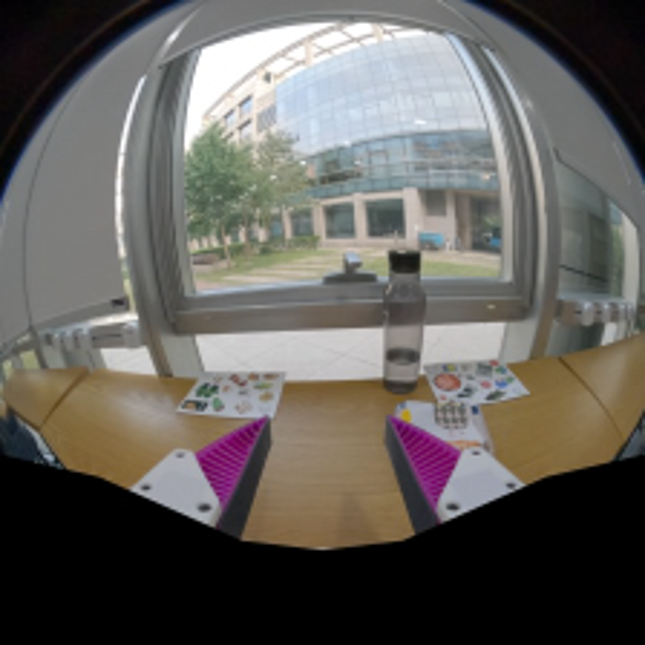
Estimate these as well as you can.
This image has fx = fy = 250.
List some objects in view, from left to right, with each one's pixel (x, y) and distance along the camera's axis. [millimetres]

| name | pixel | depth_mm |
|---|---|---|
| sticker sheet | [217, 393] | 477 |
| clear water bottle | [404, 300] | 378 |
| sticker sheet | [424, 416] | 326 |
| sticker sheet | [485, 381] | 421 |

